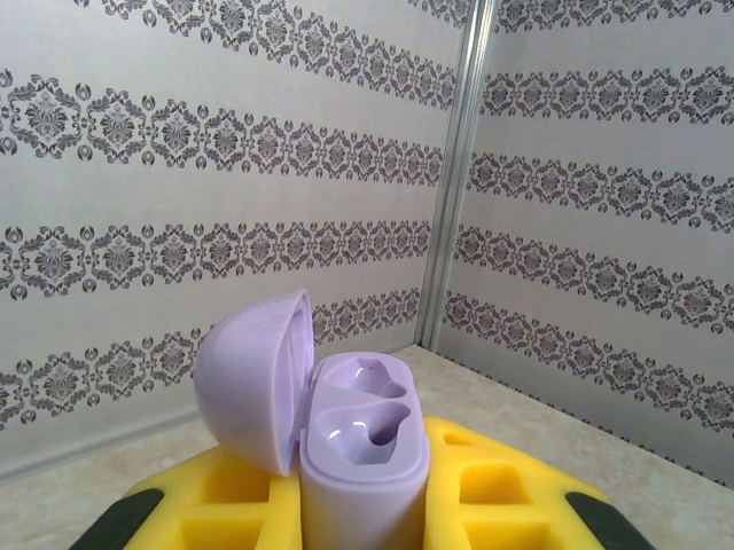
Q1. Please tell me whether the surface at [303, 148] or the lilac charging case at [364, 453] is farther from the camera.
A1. The surface at [303, 148] lies farther out.

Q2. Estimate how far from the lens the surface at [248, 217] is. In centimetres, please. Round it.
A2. 58 centimetres from the camera.

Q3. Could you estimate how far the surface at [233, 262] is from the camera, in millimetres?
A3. The camera is 582 millimetres from the surface at [233, 262].

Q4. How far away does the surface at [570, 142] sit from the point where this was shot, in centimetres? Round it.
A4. About 71 centimetres from the camera.

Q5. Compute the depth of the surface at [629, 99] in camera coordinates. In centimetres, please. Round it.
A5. It's 65 centimetres away.

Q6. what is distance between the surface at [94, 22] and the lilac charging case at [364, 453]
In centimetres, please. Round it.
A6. 49 centimetres

